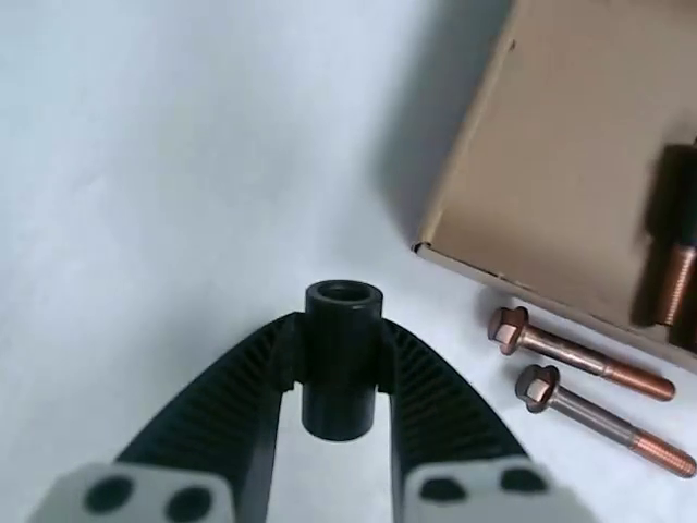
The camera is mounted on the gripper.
Tell me the distance between the camera and pixel [373, 470]. Give it in m. Reply in plain English. About 0.216 metres.
Judging by depth only, is pixel [44, 210] nearer to the viewer than the upright black sleeve at [340, 372]? No.
How far is pixel [599, 96] from where the picture was taken in m? Reply in plain English. Approximately 0.201 metres.
If I'm looking through this camera, how far away is pixel [652, 214] in m? Reply in plain English. It's about 0.200 metres away.
Let me know the depth of pixel [73, 274]. Give it in m. Reply in plain English. 0.235 metres or so.
Measured from the camera, is pixel [279, 478] farther than pixel [440, 186]? Yes.
how far is the upright black sleeve at [340, 372] from pixel [373, 470] in real life
Give it in m. Reply in plain English. Best guess: 0.110 metres.
